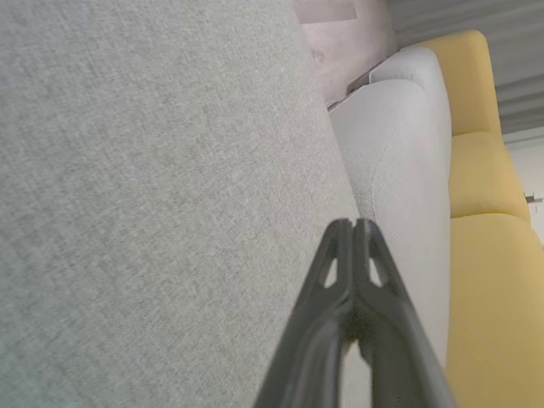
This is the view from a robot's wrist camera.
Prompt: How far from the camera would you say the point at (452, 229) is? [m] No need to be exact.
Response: 1.57 metres from the camera.

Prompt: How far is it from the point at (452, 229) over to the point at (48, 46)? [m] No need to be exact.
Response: About 1.63 metres apart.

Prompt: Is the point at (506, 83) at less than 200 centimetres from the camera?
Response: No.

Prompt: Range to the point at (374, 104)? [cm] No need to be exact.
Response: Around 108 centimetres.

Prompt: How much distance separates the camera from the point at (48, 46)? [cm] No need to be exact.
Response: Depth: 14 centimetres.

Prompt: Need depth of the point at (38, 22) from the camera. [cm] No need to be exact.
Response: It's 14 centimetres away.

